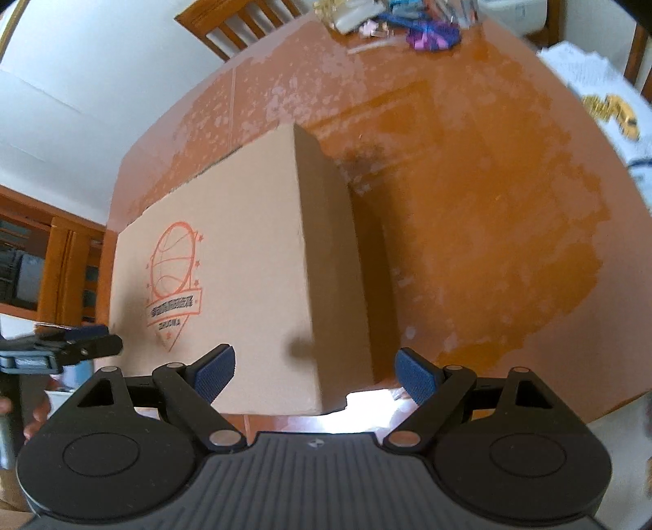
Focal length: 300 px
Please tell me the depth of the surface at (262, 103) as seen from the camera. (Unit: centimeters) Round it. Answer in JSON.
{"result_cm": 42}

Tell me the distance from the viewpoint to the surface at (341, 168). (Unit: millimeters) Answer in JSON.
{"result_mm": 320}

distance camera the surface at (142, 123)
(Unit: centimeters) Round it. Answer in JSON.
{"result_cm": 114}

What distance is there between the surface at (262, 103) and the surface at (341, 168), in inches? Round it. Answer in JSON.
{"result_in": 9}

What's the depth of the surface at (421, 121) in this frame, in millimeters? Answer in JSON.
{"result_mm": 286}

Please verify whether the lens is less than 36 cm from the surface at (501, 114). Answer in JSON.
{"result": true}

